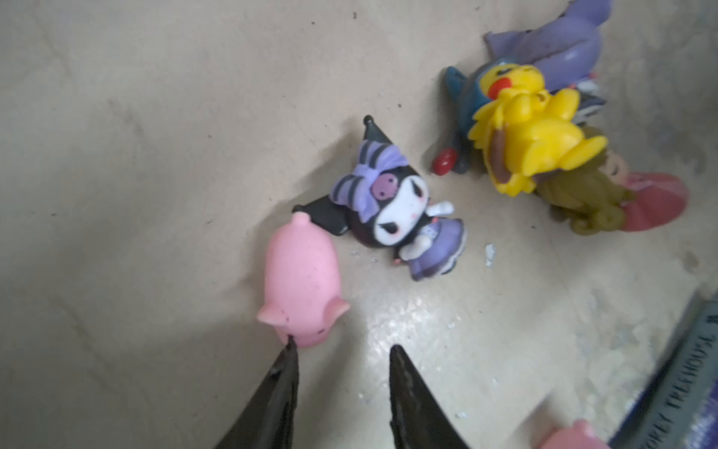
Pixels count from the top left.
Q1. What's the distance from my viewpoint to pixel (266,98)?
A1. I'd estimate 12.5 centimeters.

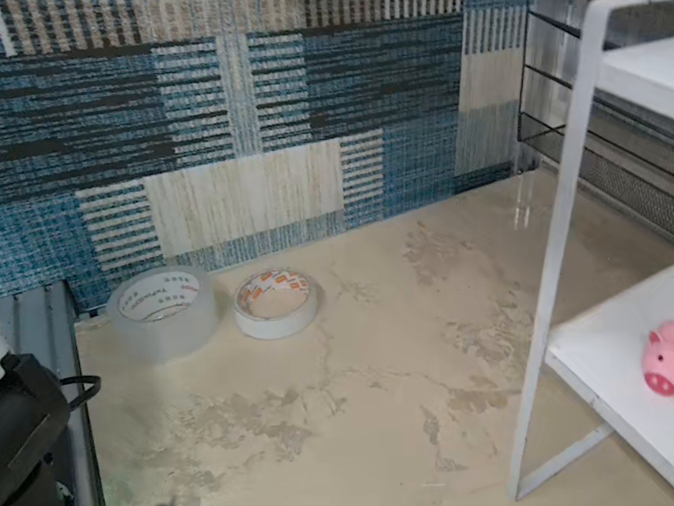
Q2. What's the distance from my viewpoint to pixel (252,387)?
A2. I'd estimate 54.8 centimeters.

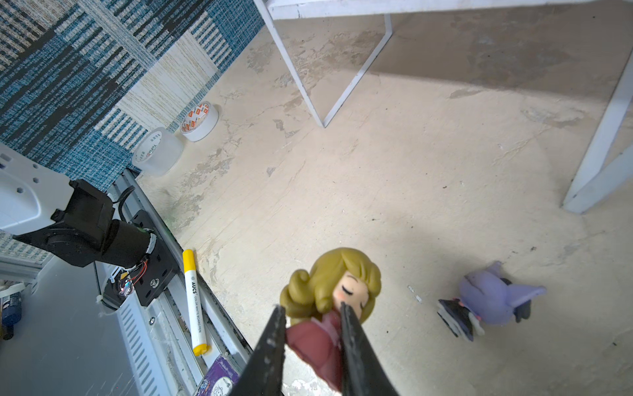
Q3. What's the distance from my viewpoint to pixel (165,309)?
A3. I'd estimate 32.2 centimeters.

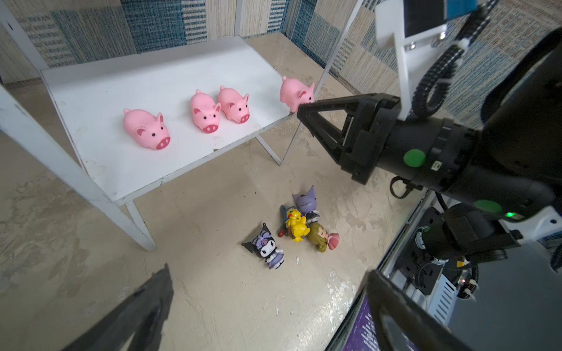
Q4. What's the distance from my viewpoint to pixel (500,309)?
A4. I'd estimate 38.9 centimeters.

